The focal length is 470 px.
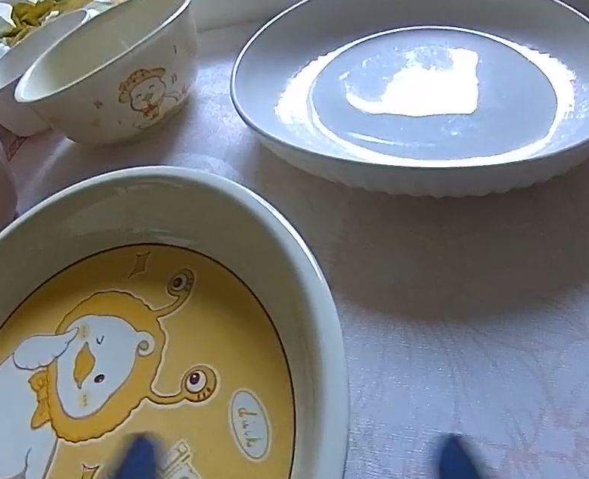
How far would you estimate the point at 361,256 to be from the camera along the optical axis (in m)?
0.164

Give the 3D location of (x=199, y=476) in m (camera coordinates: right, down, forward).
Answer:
(-0.029, 0.069, 0.123)

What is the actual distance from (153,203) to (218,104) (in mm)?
101

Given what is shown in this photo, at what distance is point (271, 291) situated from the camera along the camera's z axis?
0.144 meters

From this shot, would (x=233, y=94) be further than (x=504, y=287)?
Yes

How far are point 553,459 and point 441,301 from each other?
0.062m

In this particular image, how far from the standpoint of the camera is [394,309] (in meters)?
0.148

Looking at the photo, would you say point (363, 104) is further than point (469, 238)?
Yes

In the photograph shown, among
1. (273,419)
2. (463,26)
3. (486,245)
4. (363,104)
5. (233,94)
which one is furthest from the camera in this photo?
(463,26)

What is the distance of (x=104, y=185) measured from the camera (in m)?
0.176

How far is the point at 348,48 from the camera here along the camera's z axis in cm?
25.4

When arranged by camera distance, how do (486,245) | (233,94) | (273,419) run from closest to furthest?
(273,419) < (486,245) < (233,94)

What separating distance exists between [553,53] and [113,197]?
22.5 cm

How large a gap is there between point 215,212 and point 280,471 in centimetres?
8.7

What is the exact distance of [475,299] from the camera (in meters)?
0.143

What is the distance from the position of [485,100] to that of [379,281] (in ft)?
0.370

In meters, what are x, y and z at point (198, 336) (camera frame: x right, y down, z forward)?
(-0.033, 0.033, 0.154)

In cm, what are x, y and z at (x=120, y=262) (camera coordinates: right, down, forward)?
(-7.3, 0.8, 18.6)

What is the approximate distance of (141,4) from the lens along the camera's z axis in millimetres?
263

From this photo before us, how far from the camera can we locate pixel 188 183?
0.160m

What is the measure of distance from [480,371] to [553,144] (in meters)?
0.110

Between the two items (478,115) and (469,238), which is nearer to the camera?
(469,238)

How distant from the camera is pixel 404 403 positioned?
0.128 metres
